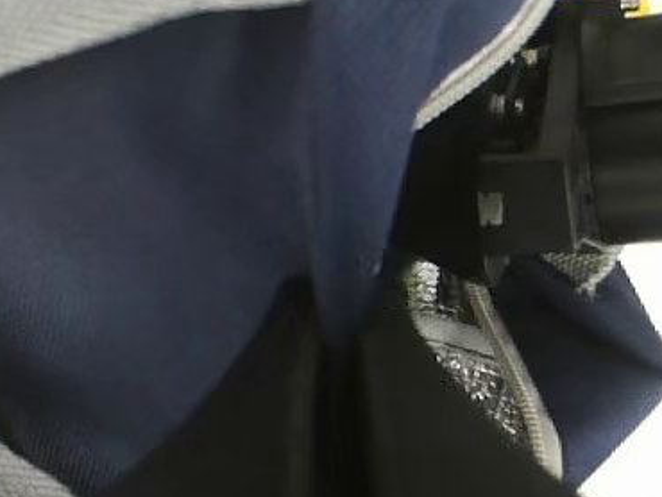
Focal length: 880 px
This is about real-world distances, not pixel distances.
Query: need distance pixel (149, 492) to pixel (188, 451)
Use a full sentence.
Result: The distance from pixel (149, 492) to pixel (188, 451) is 0.3 in.
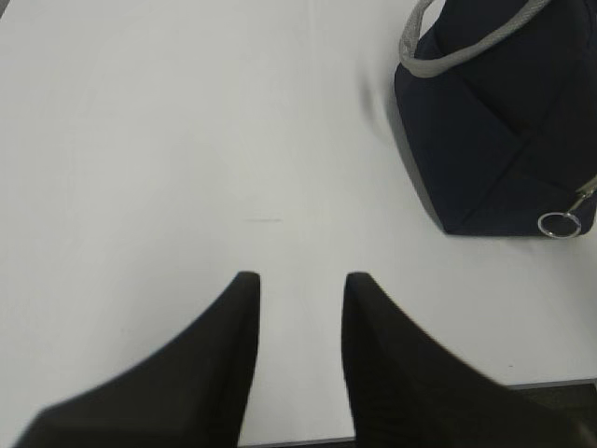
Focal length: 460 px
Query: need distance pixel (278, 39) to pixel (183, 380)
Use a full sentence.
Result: The distance from pixel (278, 39) to pixel (183, 380) is 21.9 in.
